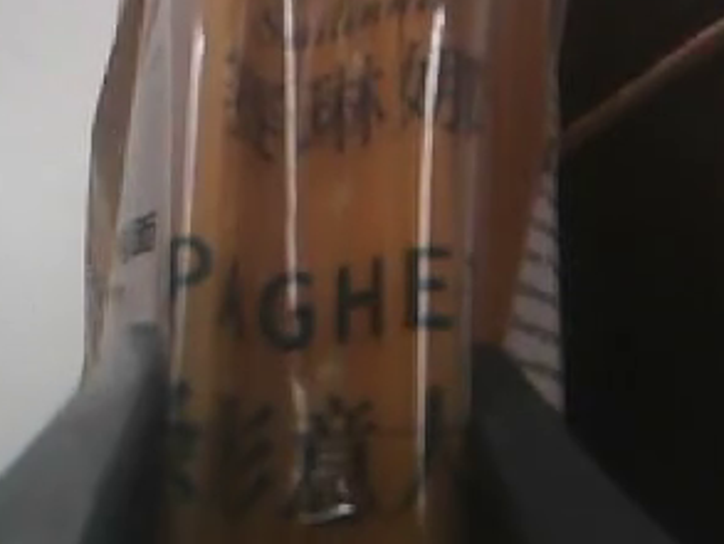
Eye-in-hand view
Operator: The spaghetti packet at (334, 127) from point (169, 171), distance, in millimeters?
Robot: 14 millimeters
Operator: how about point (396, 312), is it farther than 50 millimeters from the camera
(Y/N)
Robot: Y
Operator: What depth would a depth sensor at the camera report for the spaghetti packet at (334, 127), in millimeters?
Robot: 98 millimeters
